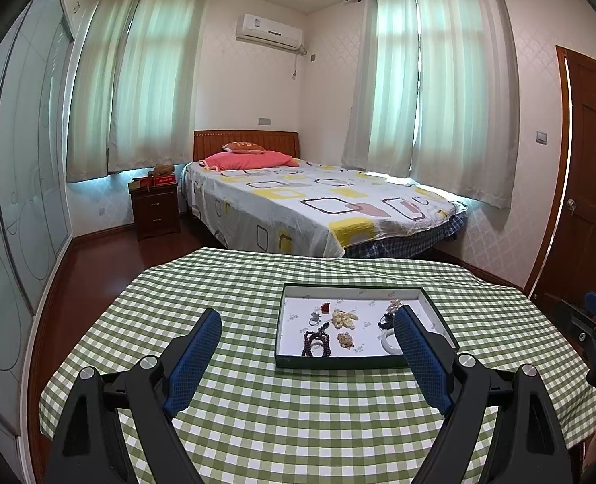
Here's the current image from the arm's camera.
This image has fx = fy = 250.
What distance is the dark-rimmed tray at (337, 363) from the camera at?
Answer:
351 mm.
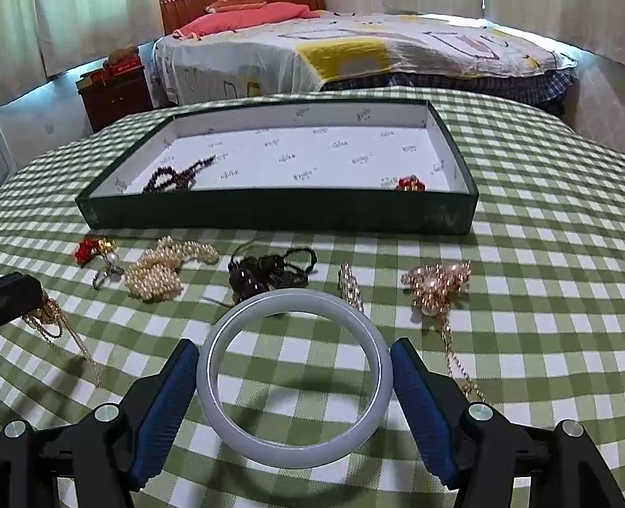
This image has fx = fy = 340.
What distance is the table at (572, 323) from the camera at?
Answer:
160 mm.
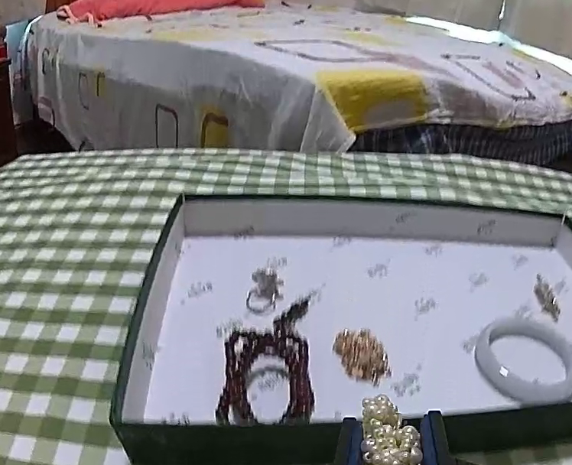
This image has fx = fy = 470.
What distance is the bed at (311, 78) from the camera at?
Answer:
610 mm.
